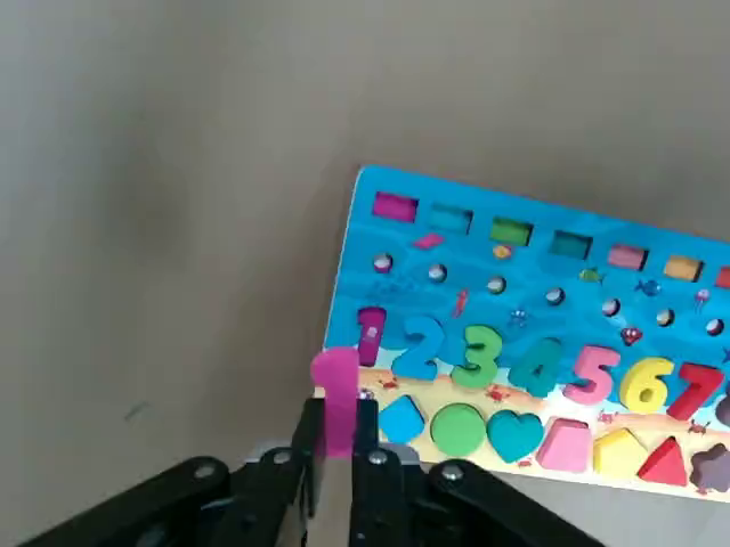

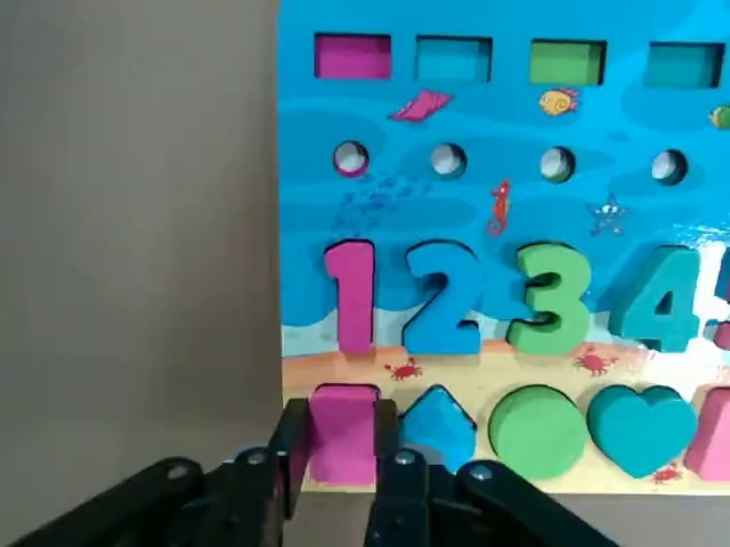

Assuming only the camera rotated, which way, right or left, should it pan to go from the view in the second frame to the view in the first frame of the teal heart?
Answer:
Right.
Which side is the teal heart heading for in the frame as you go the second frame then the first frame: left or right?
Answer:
Left.
